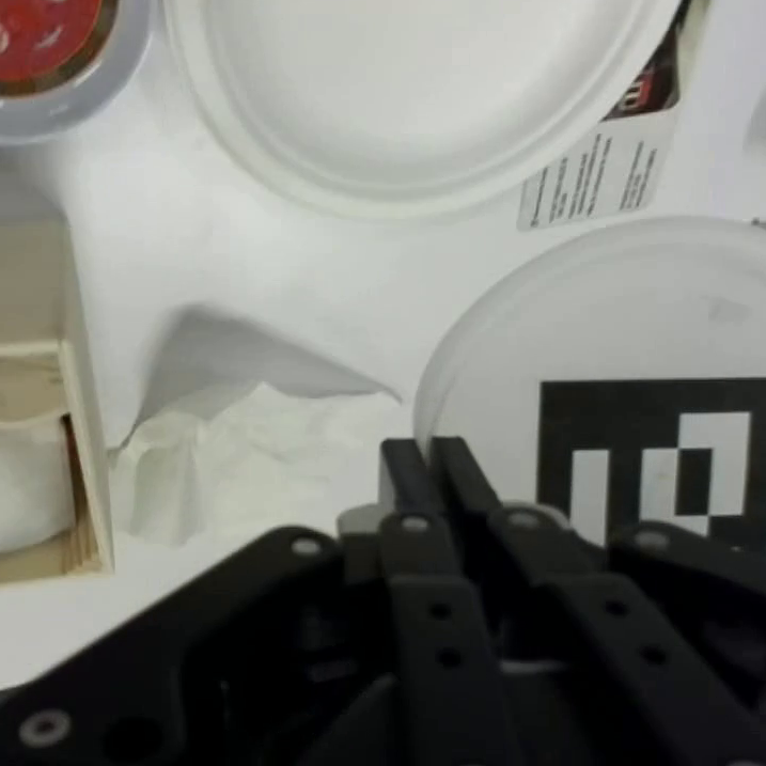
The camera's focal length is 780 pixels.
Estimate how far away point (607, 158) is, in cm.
29.7
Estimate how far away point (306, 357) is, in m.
0.338
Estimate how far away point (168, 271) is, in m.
0.291
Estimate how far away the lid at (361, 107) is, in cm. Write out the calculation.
Actual span ≈ 14.2 cm
Edge pixels: (200, 107), (610, 107)
Apparent span = 610 - 200 = 410 px
Distance = focal length · actual span / apparent span = 780 · 14.2 / 410 = 27.0 cm
